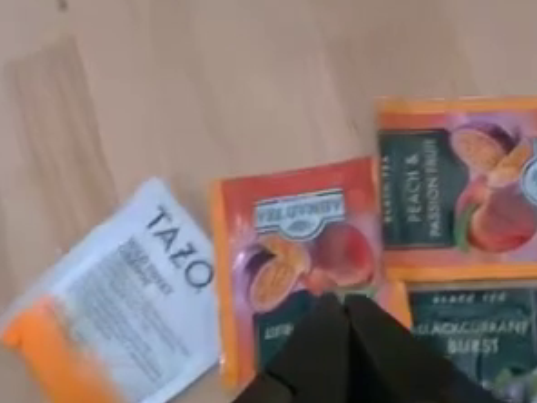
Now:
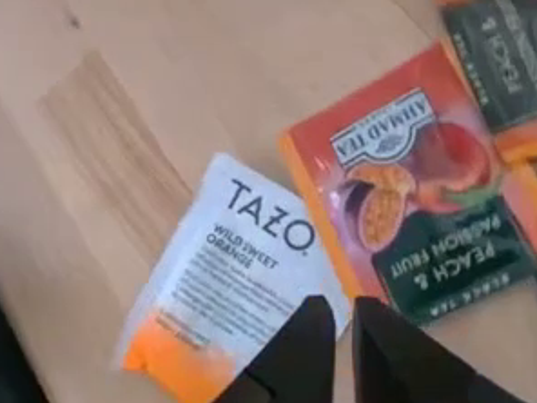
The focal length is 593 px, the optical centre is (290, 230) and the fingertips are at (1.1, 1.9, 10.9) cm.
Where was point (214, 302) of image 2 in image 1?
[103, 307]
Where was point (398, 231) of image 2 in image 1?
[282, 300]
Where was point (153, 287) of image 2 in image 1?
[53, 275]
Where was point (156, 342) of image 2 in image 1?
[38, 326]
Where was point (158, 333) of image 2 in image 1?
[42, 318]
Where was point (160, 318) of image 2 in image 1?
[49, 306]
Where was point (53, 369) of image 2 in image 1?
out of view
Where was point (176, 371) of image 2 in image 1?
[48, 357]
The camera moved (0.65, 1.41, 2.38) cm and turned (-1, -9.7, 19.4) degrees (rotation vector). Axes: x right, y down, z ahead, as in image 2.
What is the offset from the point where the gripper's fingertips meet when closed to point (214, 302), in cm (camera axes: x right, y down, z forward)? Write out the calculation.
Same point in image 1: (103, 307)
Lens distortion: small
With the camera's turn undone = (103, 307) rotated by (1, 9.7, -19.4) degrees = (240, 333)
Shift in y = 333 − 302 = 31 px
Pixels from centre = 333 − 230 = 103 px
Depth = (focal length × move down − pixels from centre × move ahead) ÷ shift = (593 × 1.41 − 103 × 2.38) ÷ 31 = (836.13 − 245.14) ÷ 31 = 590.99 ÷ 31 = 19.1 cm
Right of the camera = (x − centre x) × depth ÷ focal length = (214 − 290) × 19.1 ÷ 593 = -2.4 cm
Down from the camera = (y − centre y) × depth ÷ focal length = (302 − 230) × 19.1 ÷ 593 = 2.3 cm
Offset = (right, down, depth) − fingertips = (-2.4, 2.3, 19.1) − (1.1, 1.9, 10.9) = (-3.5, 0.4, 8.2) cm
Is that point where the fingertips would close? no
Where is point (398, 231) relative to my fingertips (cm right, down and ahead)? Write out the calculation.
Same point in image 1: (282, 300)
Lens distortion: small
With the camera's turn undone = (282, 300) rotated by (1, 9.7, -19.4) degrees = (404, 272)
Shift in y = 272 − 231 = 41 px
Pixels from centre = 272 − 230 = 42 px
Depth = (focal length × move down − pixels from centre × move ahead) ÷ shift = (593 × 1.41 − 42 × 2.38) ÷ 41 = (836.13 − 99.96) ÷ 41 = 736.17 ÷ 41 = 18.0 cm
Right of the camera = (x − centre x) × depth ÷ focal length = (398 − 290) × 18.0 ÷ 593 = 3.3 cm
Down from the camera = (y − centre y) × depth ÷ focal length = (231 − 230) × 18.0 ÷ 593 = 0.0 cm
Offset = (right, down, depth) − fingertips = (3.3, 0.0, 18.0) − (1.1, 1.9, 10.9) = (2.2, -1.9, 7.1) cm
Is that point where the fingertips would close? no
